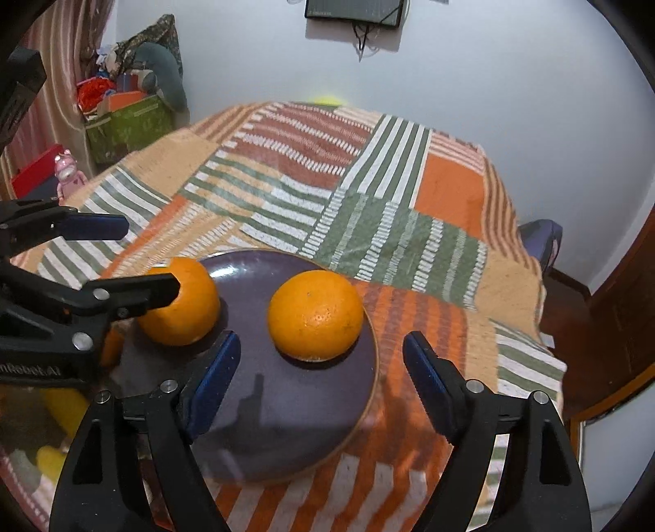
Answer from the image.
Prompt: Is the 1 in opening of the gripper too small for the large orange near (317,309)?
Response: Yes

Prompt: The striped patchwork cloth near (403,207): which way does the plate near (285,414) have to move to get there, right or left?
Response: Right

Prompt: If the gripper picked up the plate near (285,414), would it bring it closer to the camera or farther from the camera to place it at the striped patchwork cloth near (403,207)?
Response: Farther

